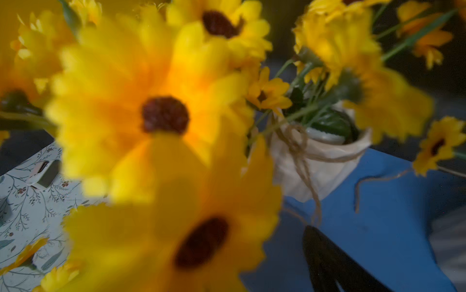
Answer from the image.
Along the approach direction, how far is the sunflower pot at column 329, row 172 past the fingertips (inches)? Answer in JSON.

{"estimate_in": 1.8}

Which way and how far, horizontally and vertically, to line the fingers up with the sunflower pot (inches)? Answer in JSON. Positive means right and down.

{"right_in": 3.2, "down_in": -0.3}

